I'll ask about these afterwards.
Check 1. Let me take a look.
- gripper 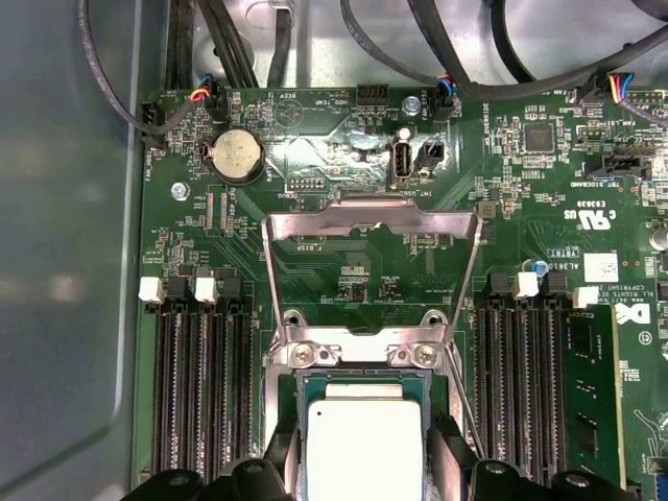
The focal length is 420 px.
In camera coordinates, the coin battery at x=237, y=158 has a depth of 16.3 cm.
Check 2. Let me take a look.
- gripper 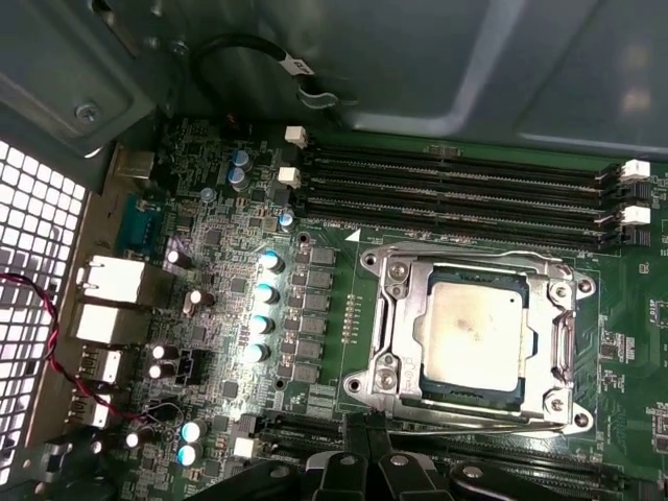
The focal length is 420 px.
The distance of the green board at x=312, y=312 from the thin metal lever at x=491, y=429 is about 8.9 cm.
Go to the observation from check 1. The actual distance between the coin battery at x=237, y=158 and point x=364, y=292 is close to 7.3 cm.
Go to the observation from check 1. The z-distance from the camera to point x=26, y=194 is 11.2 cm.
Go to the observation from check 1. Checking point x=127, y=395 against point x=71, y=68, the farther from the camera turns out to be point x=127, y=395.
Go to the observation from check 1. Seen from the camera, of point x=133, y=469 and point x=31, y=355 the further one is point x=133, y=469.
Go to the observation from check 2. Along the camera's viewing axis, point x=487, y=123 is 18.2 cm out.
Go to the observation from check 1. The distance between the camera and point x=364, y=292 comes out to 16.4 cm.
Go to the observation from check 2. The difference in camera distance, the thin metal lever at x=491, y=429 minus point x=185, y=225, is -2.9 cm.
